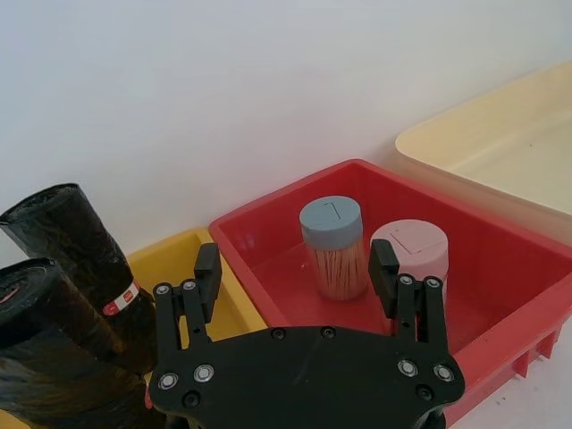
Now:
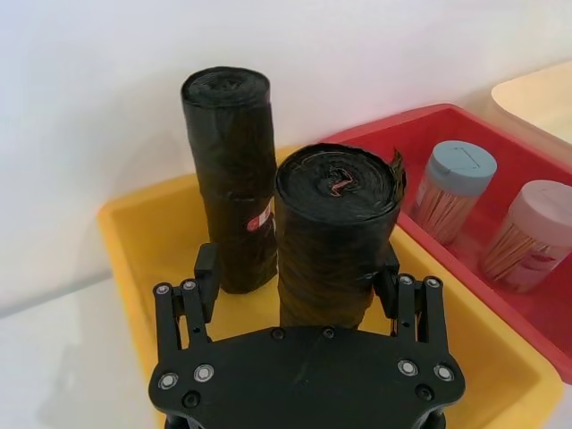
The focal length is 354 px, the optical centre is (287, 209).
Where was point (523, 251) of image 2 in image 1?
hidden
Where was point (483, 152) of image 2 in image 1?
[351, 202]
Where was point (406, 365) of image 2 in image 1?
on the gripper
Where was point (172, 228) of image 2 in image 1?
hidden
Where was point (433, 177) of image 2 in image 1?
[305, 236]
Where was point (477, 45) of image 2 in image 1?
[368, 100]
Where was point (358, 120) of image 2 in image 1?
[260, 194]
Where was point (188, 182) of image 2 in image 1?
hidden
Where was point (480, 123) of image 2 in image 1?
[377, 171]
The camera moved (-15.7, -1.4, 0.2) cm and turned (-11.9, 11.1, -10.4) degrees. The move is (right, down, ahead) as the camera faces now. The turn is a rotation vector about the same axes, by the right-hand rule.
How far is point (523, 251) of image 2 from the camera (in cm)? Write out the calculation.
Same point in image 1: hidden, so can't triangulate
Depth: about 25.3 cm
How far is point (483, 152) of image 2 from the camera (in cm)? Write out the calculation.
Same point in image 1: (351, 202)
Lens distortion: small
With the camera's turn undone = (351, 202) rotated by (11.9, -11.1, 10.4) degrees = (289, 134)
Parallax in x = 289 - 483 = -194 px
Pixels from centre = 289 - 287 = 2 px
Depth = (focal length * move right - pixels from centre * move ahead) / parallax = (354 * (-15.7) - 2 * 0.2) / (-194) = (-5557.8 - 0.4) / (-194) = -5558.2 / (-194) = 28.7 cm
